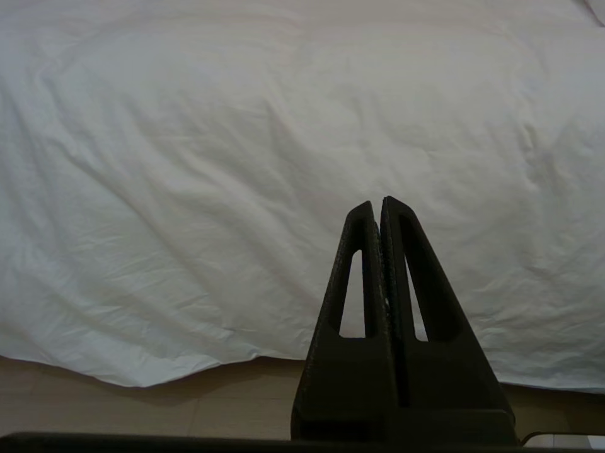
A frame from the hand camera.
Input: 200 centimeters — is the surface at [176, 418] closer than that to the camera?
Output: yes
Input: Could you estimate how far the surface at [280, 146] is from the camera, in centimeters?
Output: The surface at [280, 146] sits about 49.8 centimeters away.
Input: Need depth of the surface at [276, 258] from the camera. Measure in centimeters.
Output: That's 54.6 centimeters.
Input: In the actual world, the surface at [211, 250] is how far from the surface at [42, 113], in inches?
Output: Straight line: 10.0 inches.
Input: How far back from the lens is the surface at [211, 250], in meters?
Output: About 0.548 meters.
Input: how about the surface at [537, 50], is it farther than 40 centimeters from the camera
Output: yes
